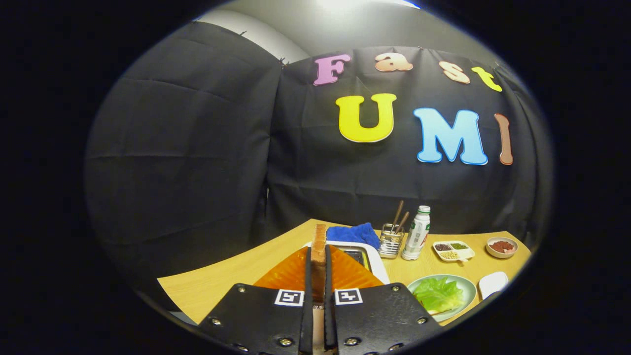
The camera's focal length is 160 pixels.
- range to the point at <383, 85>: 657 mm
- range to the orange toaster near <291, 273>: 91 mm
- range to the point at <408, 133>: 622 mm
